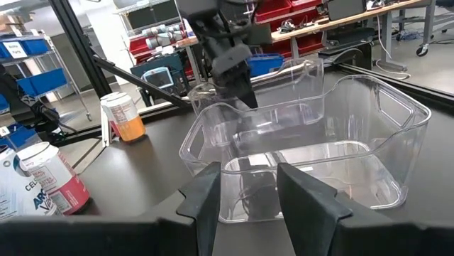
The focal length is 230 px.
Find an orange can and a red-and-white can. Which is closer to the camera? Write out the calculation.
Orange can: pixel (124, 117), depth ≈ 58.7 cm
Red-and-white can: pixel (53, 178), depth ≈ 35.5 cm
Depths: 35.5 < 58.7
Answer: red-and-white can
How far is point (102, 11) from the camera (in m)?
4.061
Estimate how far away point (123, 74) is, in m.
0.673
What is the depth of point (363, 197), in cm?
25.6
